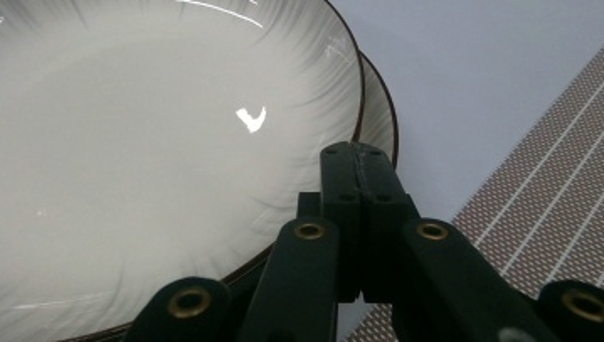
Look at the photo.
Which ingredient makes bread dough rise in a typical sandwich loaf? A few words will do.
Yeast

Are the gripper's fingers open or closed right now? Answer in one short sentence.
The gripper is closed, with its fingertips pressed together.

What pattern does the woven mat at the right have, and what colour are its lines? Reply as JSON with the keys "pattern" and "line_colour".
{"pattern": "striped", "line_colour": "white"}

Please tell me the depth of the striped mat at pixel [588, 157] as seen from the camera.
15.4 cm

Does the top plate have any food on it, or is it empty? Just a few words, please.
It's empty

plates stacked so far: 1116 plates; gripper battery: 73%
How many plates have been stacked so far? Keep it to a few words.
1116 plates

